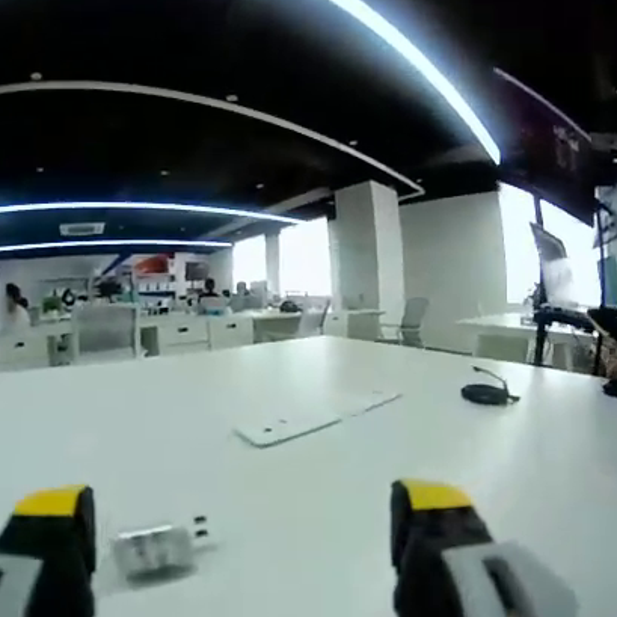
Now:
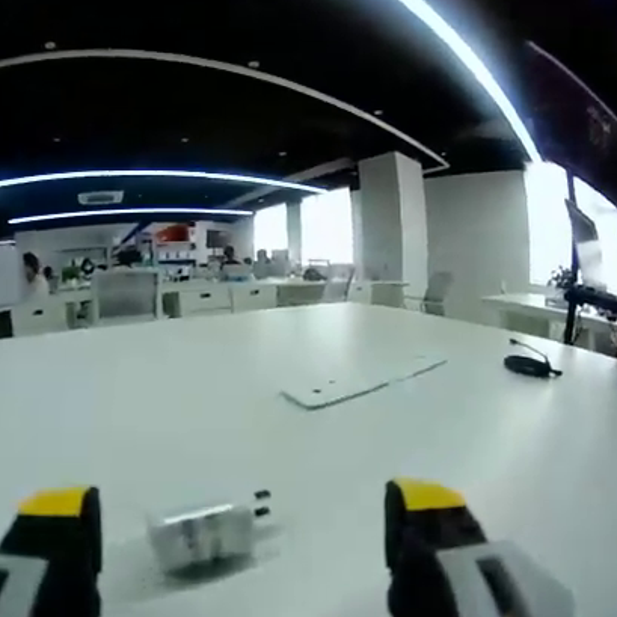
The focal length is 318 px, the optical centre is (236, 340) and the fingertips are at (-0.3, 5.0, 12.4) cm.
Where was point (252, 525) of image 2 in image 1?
[191, 543]
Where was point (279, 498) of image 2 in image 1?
[220, 522]
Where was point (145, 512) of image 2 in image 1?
[105, 526]
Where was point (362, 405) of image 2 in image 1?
[313, 441]
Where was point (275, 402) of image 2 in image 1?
[227, 440]
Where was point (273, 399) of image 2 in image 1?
[226, 437]
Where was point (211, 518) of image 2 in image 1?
[156, 535]
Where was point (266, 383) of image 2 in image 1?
[224, 423]
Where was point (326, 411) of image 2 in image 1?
[276, 448]
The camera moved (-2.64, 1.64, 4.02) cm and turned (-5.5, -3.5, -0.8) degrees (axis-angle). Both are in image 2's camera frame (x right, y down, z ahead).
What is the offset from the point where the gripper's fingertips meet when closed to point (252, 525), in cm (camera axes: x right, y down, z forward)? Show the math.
Match in image 1: (191, 543)
Lens distortion: too large to triangulate
Depth by eye ~ 13.0 cm
Right of the camera ~ 0.7 cm
Down from the camera ~ 8.6 cm
From the fingertips = (right, down, depth) - fingertips = (0.7, 8.6, 13.0) - (-0.3, 5.0, 12.4) = (1.0, 3.6, 0.6) cm
Would closing now pinch that exact spot? no
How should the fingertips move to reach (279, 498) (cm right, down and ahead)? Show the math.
Match in image 1: (220, 522)
Lens distortion: too large to triangulate
Depth by eye ~ 17.6 cm
Right of the camera ~ 2.6 cm
Down from the camera ~ 9.7 cm
From the fingertips = (right, down, depth) - fingertips = (2.6, 9.7, 17.6) - (-0.3, 5.0, 12.4) = (2.9, 4.7, 5.2) cm
Would closing now pinch that exact spot? no
